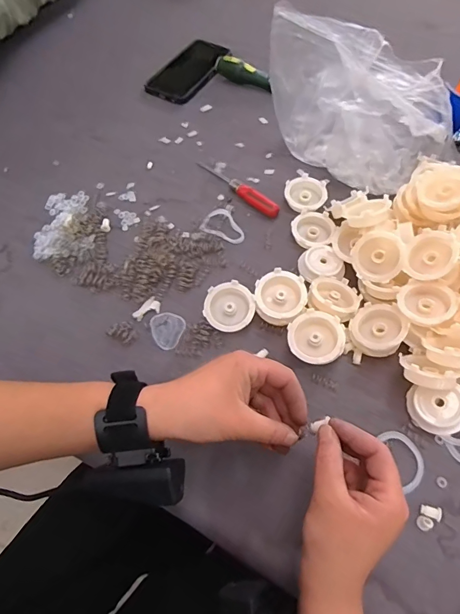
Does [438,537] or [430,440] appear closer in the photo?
[438,537]

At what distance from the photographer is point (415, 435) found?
384 mm

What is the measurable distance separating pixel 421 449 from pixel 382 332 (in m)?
0.116

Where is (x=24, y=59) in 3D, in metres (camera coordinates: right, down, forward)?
(-0.351, -0.423, 0.687)

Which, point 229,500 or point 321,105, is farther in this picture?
point 321,105

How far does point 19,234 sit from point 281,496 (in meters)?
0.432

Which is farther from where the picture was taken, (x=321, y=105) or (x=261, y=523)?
(x=321, y=105)

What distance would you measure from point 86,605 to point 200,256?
39.2 cm

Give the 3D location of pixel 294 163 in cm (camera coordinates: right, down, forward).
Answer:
(9.2, -20.4, 57.4)

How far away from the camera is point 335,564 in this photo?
26.0 cm

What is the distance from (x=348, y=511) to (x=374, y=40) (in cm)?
48.4

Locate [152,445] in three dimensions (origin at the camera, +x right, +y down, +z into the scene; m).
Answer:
(-0.057, 0.101, 0.294)

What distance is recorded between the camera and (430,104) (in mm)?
522

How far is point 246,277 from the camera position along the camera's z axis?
0.481 meters

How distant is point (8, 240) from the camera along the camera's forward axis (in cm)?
50.1

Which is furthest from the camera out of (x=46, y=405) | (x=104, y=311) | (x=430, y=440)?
(x=104, y=311)

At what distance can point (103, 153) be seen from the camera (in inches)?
22.69

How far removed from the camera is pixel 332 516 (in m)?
0.270

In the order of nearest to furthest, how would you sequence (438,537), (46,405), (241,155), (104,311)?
(46,405) → (438,537) → (104,311) → (241,155)

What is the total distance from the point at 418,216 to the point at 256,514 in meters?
0.357

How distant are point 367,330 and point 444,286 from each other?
0.281 ft

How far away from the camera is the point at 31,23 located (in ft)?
2.392

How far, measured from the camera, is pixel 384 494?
269 millimetres
